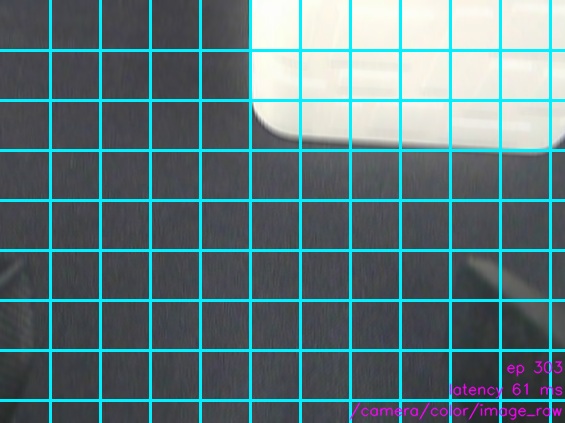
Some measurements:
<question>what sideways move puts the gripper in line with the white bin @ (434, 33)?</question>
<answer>Right 104 mm</answer>
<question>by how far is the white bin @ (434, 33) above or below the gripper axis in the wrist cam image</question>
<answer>Up 5 mm</answer>
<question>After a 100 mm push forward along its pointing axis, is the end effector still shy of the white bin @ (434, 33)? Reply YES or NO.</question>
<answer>YES</answer>
